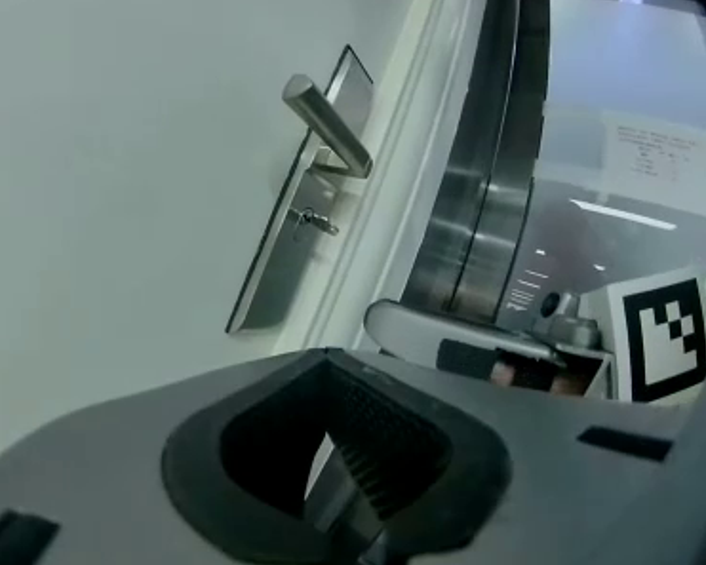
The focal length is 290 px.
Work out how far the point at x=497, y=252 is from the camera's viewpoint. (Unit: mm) 645mm
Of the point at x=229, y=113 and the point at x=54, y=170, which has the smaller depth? the point at x=54, y=170
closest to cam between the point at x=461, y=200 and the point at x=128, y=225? the point at x=128, y=225
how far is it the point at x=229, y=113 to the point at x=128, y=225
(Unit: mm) 113mm
